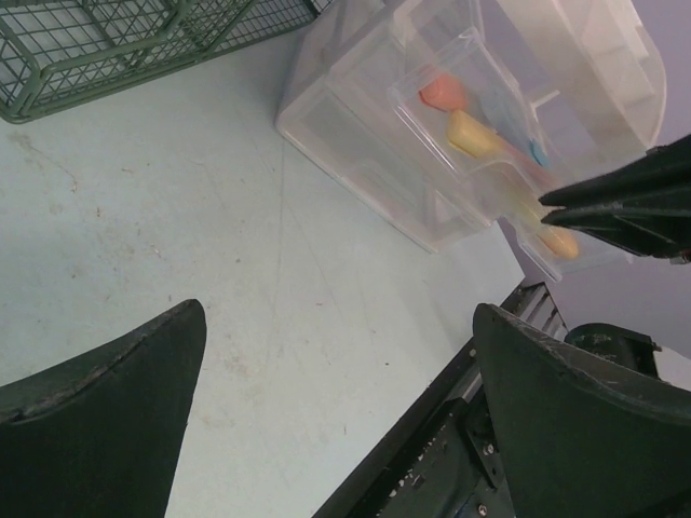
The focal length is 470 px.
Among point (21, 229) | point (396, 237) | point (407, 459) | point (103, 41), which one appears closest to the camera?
point (21, 229)

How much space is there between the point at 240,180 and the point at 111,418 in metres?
0.282

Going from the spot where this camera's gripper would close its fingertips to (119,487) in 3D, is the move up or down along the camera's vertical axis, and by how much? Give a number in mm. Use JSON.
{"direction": "down", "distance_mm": 28}

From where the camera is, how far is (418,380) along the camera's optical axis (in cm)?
41.9

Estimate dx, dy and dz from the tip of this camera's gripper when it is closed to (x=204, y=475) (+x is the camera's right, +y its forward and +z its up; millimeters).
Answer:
(-74, 99, -99)

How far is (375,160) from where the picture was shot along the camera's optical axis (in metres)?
0.422

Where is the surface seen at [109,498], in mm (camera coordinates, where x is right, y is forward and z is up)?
(-46, 88, -46)

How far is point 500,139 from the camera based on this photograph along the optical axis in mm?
310

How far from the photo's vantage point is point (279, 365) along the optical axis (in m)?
0.313

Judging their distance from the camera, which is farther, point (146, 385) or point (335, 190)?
point (335, 190)

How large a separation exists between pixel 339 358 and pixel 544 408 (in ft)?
0.876

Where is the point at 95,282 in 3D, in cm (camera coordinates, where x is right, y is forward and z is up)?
(-13.3, 24.5, -1.2)

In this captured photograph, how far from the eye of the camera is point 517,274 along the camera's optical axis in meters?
0.701

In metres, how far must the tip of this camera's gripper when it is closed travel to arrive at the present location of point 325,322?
0.214

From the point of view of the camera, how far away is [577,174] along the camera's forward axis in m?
0.393

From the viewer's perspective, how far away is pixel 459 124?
293 mm

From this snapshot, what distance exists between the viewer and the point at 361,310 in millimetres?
400

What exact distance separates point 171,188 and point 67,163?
0.062 meters

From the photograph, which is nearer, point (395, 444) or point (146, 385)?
point (146, 385)

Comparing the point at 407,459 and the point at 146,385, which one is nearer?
the point at 146,385

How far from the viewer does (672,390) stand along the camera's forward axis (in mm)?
82

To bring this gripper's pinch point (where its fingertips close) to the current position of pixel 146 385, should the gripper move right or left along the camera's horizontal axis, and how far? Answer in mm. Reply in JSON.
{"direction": "left", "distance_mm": 43}

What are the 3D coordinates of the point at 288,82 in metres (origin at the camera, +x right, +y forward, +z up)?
(-0.054, 0.445, 0.169)

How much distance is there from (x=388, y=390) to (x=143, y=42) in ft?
1.012

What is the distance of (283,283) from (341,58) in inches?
6.88

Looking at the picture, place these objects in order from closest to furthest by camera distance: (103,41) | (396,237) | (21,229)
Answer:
(21,229)
(103,41)
(396,237)

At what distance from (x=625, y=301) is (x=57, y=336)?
742 millimetres
